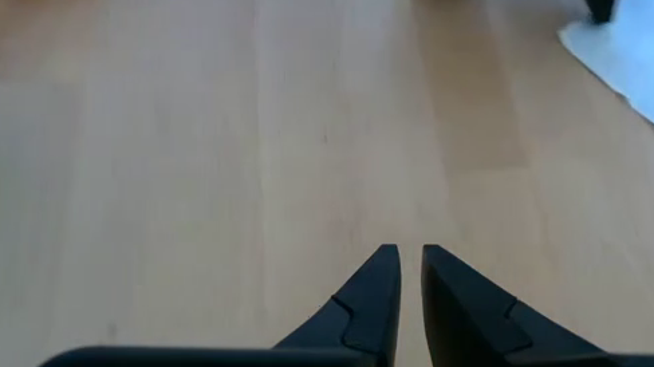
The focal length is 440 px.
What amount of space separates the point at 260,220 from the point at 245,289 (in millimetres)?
34

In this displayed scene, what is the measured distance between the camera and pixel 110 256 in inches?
8.28

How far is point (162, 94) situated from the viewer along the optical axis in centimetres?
24.3

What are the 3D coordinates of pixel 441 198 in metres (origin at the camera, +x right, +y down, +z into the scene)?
(0.059, 0.008, 0.218)

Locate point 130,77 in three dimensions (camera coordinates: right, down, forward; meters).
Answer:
(-0.107, -0.058, 0.248)

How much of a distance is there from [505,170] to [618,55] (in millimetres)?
112

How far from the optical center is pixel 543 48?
0.826ft

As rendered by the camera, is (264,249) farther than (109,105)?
No

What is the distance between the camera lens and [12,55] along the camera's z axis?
10.01 inches

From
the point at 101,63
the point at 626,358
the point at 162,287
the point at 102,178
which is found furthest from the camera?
the point at 101,63

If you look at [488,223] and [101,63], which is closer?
[488,223]

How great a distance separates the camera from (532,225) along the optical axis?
21.1 centimetres

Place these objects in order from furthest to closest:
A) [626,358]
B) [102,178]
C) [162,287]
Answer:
1. [102,178]
2. [162,287]
3. [626,358]

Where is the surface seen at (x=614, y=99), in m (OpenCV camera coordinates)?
(0.168, -0.049, 0.238)

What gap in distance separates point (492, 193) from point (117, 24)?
0.232 meters

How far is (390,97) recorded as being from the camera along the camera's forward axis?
0.789ft

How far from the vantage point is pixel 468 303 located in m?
0.071

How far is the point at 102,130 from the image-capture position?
0.236 m

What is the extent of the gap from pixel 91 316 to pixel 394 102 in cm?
18.0

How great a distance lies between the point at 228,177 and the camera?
8.82 inches

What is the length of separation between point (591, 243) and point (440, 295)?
167 mm

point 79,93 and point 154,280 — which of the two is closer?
point 154,280

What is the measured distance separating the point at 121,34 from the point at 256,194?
129 millimetres
